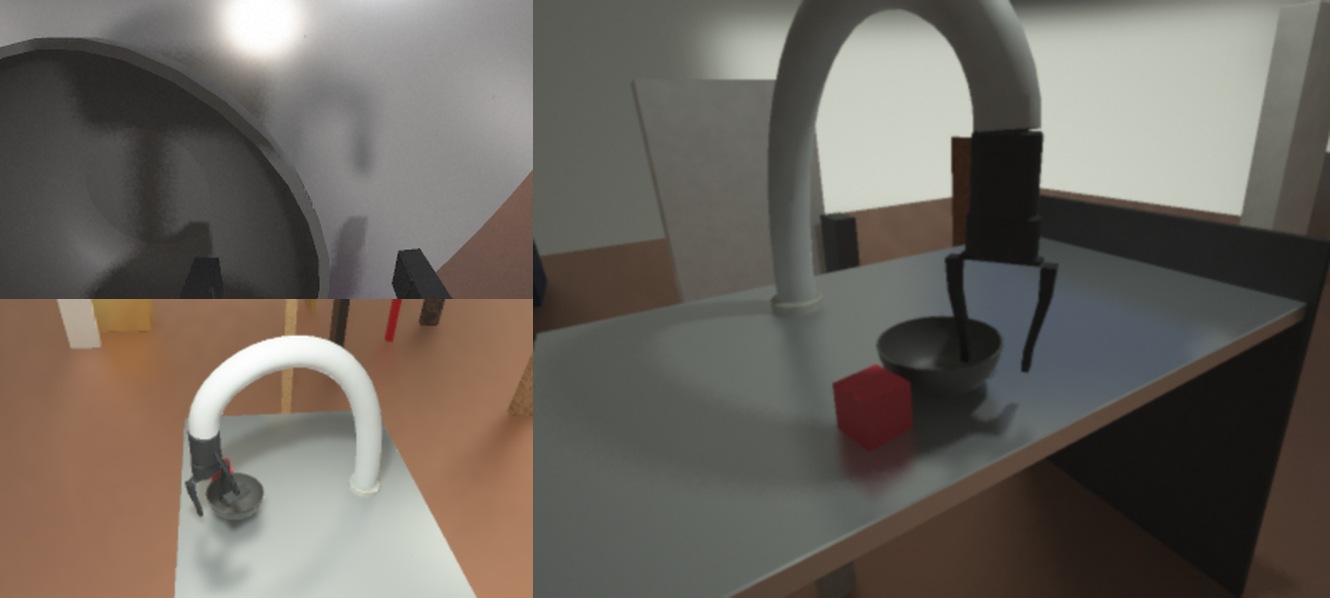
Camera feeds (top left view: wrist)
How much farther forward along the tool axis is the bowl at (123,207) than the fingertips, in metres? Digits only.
0.042

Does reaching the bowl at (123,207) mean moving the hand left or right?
left

